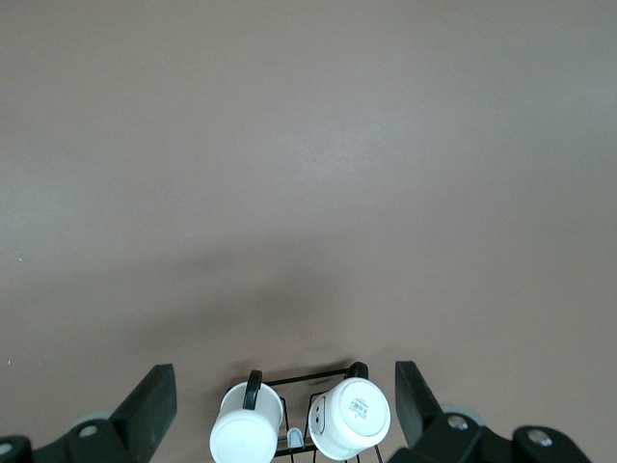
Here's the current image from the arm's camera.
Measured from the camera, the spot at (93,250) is 58.6 cm away.
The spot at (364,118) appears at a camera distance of 57.6 cm.
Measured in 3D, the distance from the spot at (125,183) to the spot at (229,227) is 17.3 cm.
